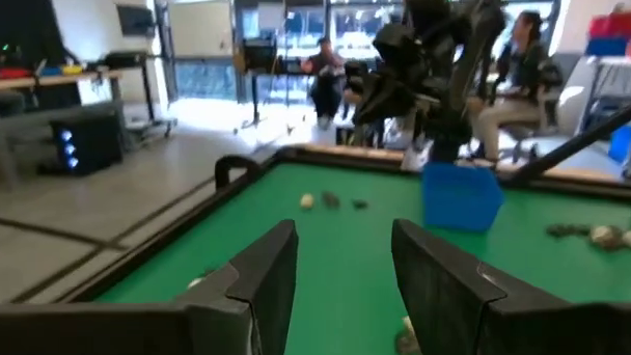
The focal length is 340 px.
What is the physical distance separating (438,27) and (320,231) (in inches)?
13.44

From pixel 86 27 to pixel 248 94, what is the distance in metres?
1.80

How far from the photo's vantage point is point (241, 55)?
363.4 centimetres

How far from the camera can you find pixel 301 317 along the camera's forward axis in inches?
13.47

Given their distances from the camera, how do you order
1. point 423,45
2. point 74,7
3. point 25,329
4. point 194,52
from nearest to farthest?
point 25,329 < point 423,45 < point 74,7 < point 194,52

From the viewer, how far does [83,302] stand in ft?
1.12

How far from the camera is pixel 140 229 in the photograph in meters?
2.04

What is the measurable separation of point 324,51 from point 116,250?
8.941 feet

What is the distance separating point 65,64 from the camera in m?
2.99

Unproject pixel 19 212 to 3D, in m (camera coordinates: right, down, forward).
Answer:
(-2.025, 0.238, 2.246)

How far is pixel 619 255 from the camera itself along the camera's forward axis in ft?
1.46

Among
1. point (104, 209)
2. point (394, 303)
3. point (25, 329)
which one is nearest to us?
point (25, 329)

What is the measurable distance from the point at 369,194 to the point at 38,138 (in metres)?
3.22

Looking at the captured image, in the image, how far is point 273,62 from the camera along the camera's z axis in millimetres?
3602

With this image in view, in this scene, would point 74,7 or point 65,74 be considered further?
point 74,7

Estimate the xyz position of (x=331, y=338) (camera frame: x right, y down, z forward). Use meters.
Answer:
(0.015, 0.152, 0.314)

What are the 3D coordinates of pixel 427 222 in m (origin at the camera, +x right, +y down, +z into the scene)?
(0.173, 0.070, 0.524)

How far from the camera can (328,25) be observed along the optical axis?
11.886ft

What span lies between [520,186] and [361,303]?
1.571 feet

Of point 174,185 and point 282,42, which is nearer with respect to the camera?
point 174,185

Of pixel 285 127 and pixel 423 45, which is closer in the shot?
pixel 423 45

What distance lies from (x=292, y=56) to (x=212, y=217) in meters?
3.39

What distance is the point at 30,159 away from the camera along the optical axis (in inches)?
118.58
